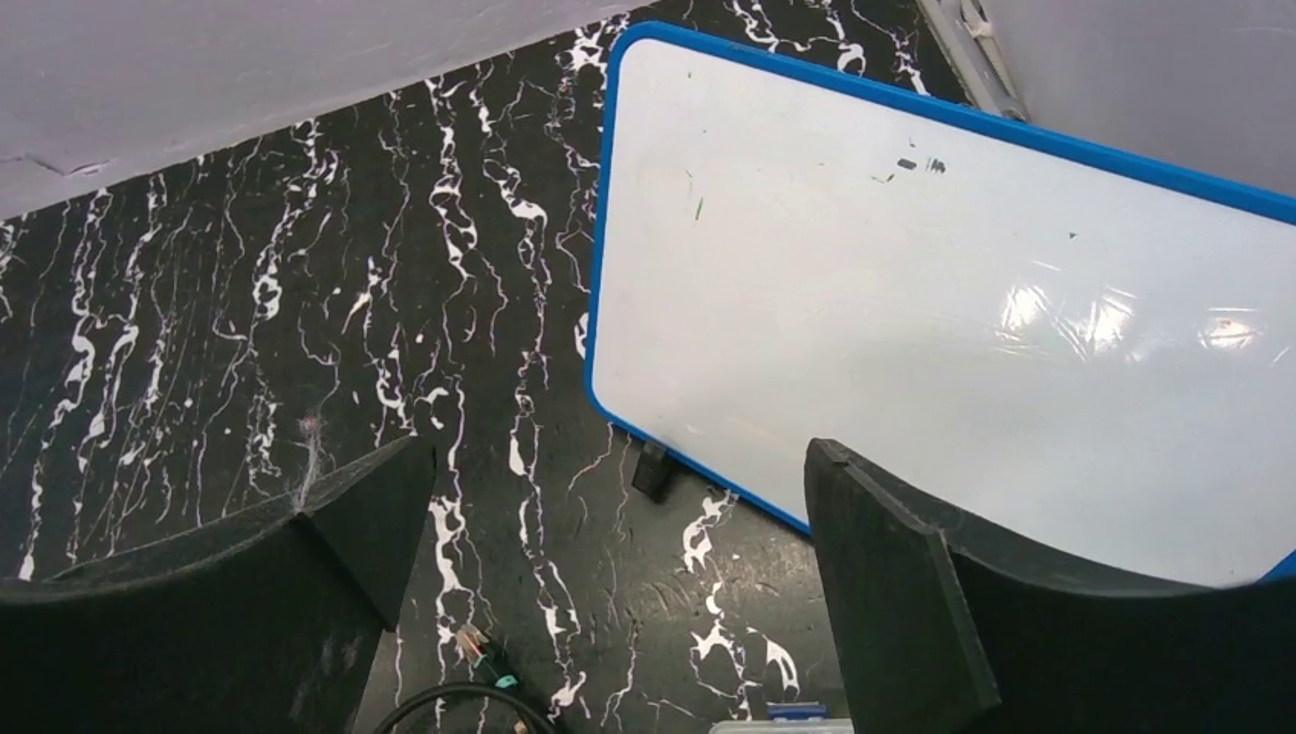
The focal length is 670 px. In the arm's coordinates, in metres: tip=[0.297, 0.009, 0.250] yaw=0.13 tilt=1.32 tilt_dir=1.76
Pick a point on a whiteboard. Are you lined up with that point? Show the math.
Whiteboard: pixel (946, 289)
Going straight down, the gripper lands at: (736, 587)
Gap right in the picture ≈ 0.102 m
Gap up in the picture ≈ 0.085 m
Picture right, in the arm's axes = (cos(yaw), sin(yaw)) = (cos(0.13), sin(0.13)) = (0.992, 0.130)
Picture up, in the arm's axes = (-sin(yaw), cos(yaw)) = (-0.130, 0.992)
Move = gap right × picture right + gap up × picture up = 0.102 × (0.992, 0.130) + 0.085 × (-0.130, 0.992) = (0.090, 0.098) m
New position = tip + move = (0.297, 0.009) + (0.090, 0.098) = (0.387, 0.107) m
Length of the move = √(0.090² + 0.098²) = 0.133 m
Lined up (within 0.02 m)? 0.133 ≥ 0.02, so no
